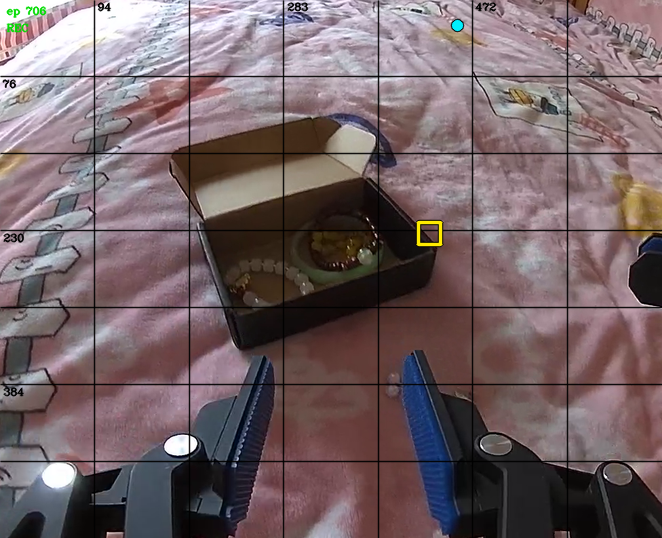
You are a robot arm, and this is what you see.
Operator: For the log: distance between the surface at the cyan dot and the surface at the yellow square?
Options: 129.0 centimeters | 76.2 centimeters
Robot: 76.2 centimeters
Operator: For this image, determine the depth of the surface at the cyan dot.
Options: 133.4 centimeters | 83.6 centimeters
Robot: 83.6 centimeters
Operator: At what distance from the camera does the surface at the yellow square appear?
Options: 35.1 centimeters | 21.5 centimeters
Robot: 35.1 centimeters
